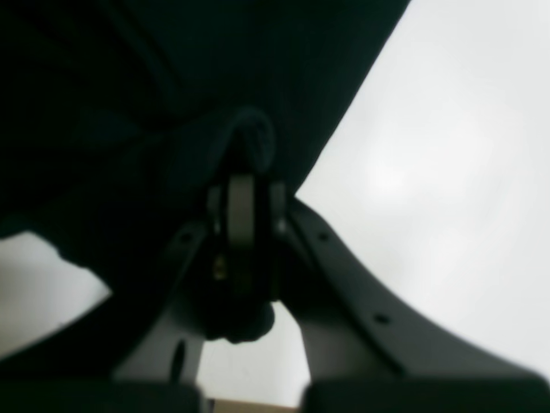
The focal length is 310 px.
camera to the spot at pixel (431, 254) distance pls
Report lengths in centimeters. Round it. 21
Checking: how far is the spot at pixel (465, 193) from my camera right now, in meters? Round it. 0.20
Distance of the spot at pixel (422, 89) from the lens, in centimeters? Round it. 19
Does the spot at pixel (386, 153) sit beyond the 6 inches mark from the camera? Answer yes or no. yes
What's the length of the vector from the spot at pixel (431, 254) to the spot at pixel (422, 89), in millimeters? 102
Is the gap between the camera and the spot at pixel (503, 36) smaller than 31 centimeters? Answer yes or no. yes
